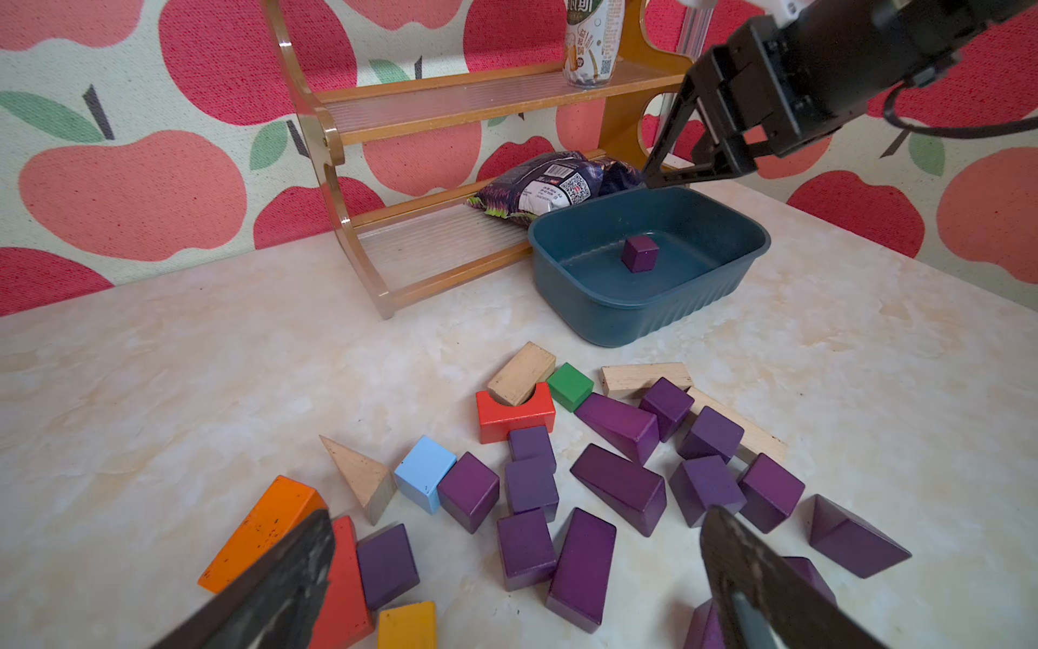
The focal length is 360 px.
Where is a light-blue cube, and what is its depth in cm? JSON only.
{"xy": [430, 461], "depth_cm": 24.1}
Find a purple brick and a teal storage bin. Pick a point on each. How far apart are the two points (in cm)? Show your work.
Purple brick: pixel (574, 602), depth ≈ 19.4 cm
Teal storage bin: pixel (614, 305), depth ≈ 30.2 cm
Difference in the image plane ≈ 16.0 cm
Depth difference = 30.2 - 19.4 = 10.8 cm
Straight-line distance = sqrt(difference in the image plane^2 + depth difference^2) = sqrt(16.0^2 + 10.8^2) = 19.3 cm
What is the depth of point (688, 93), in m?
0.201
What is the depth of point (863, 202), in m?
0.551
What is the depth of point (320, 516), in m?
0.090
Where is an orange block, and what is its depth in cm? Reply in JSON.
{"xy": [290, 498], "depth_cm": 22.2}
